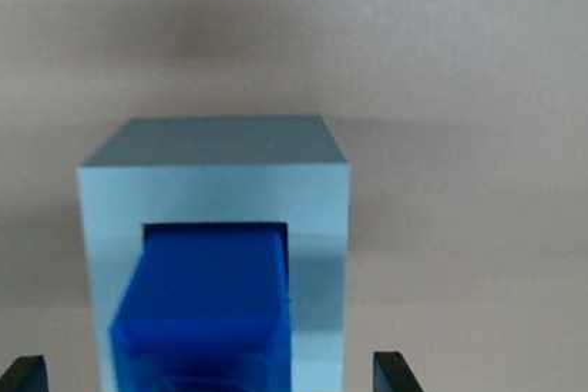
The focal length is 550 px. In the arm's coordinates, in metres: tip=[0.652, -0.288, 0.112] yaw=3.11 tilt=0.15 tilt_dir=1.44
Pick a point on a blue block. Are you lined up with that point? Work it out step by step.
Blue block: at (201, 329)
Spot straight below the gripper: (215, 349)
Offset right in the image: about -0.002 m
Offset up in the image: about 0.017 m
Image right, in the arm's axes = (cos(yaw), sin(yaw)) = (cos(3.11), sin(3.11)) = (-1.000, 0.032)
Image up, in the arm's axes = (-sin(yaw), cos(yaw)) = (-0.032, -1.000)
Move = offset right * image right + offset up * image up = -0.002 * (-1.000, 0.032) + 0.017 * (-0.032, -1.000) = (0.001, -0.017) m
Target = tip + move = (0.652, -0.288) + (0.001, -0.017) = (0.653, -0.305) m
Distance to move = sqrt(0.001^2 + (-0.017)^2) = 0.017 m
Lined up (within 0.02 m)? 0.017 < 0.02, so yes
